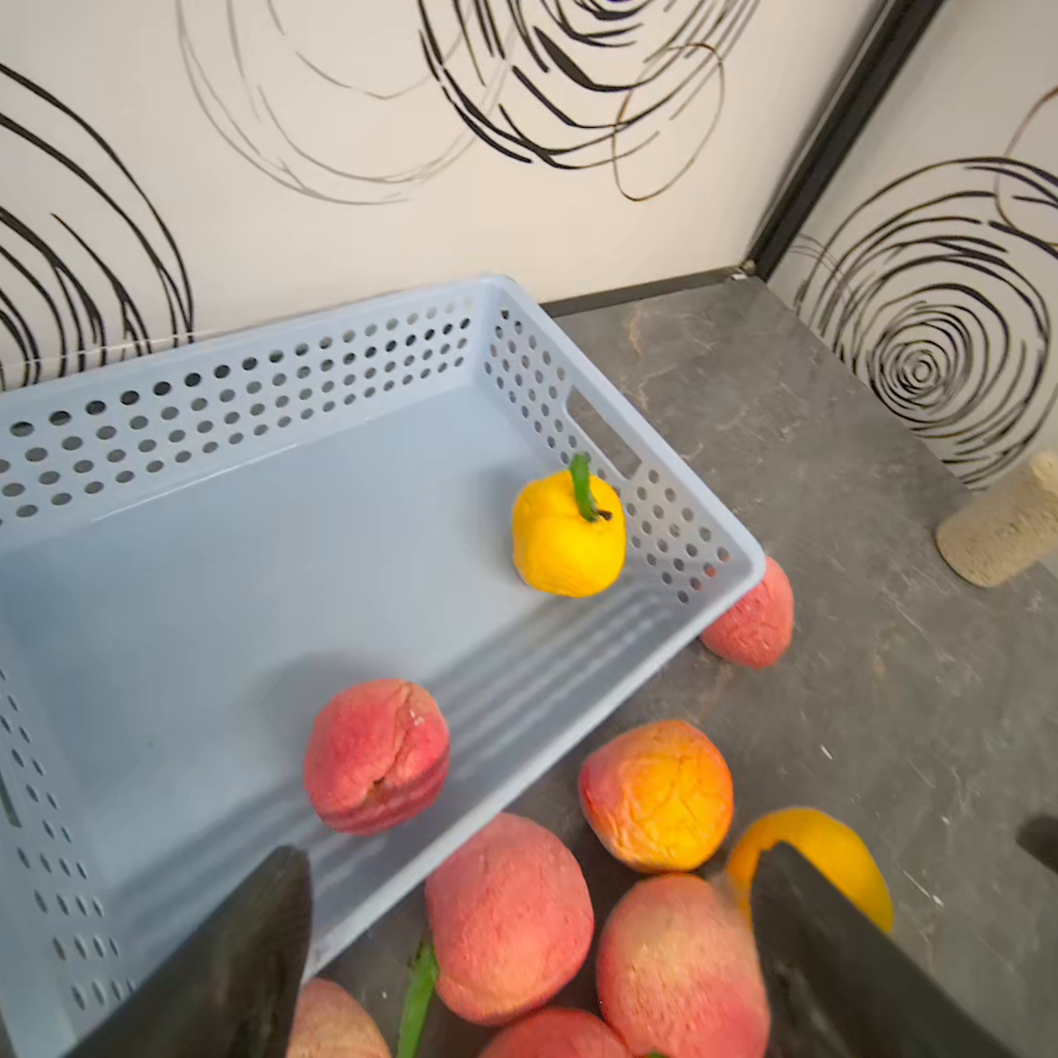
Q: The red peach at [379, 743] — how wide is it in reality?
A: 0.061 m.
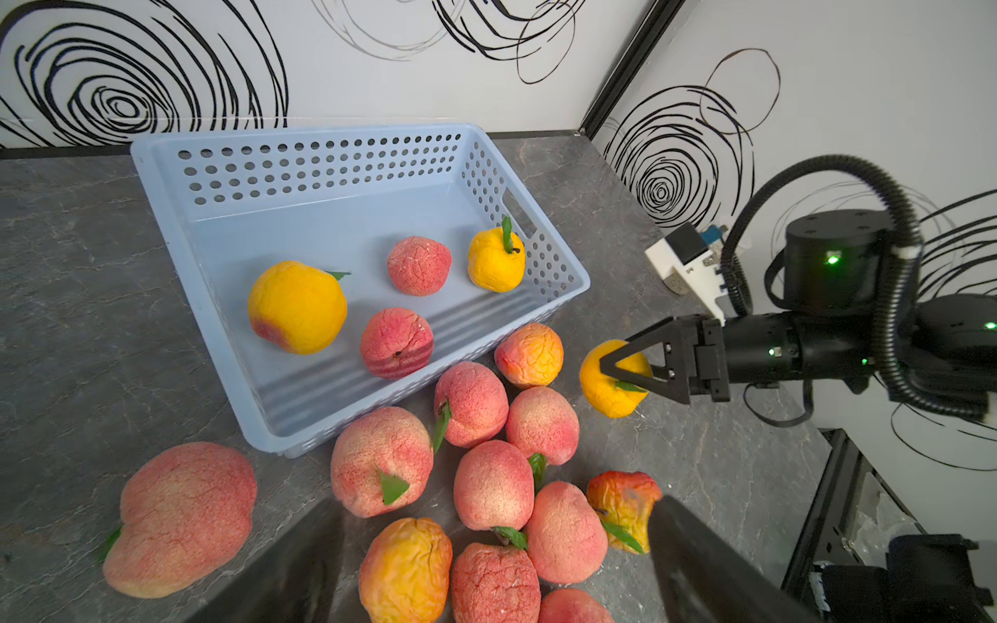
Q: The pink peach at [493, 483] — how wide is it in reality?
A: 0.062 m.
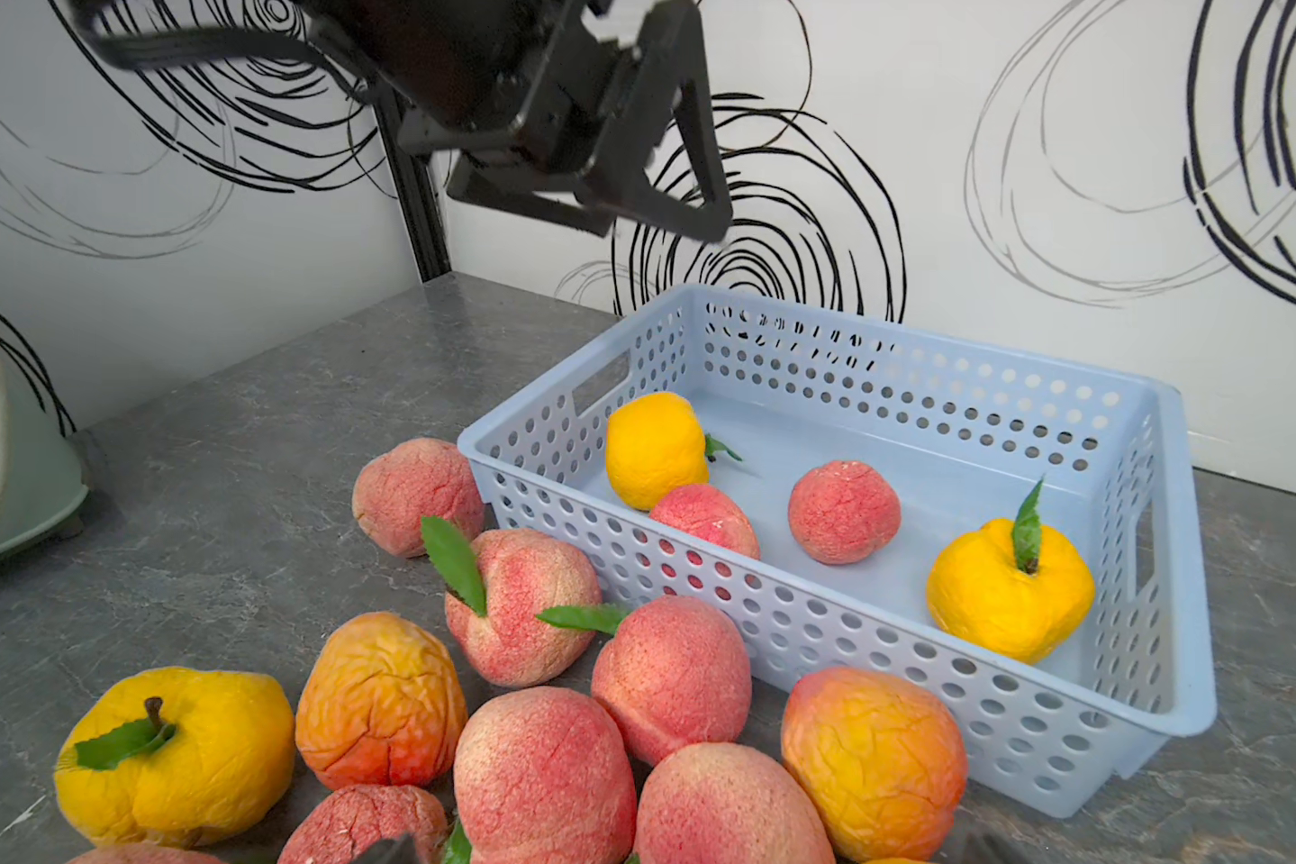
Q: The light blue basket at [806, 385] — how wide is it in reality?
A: 0.345 m.
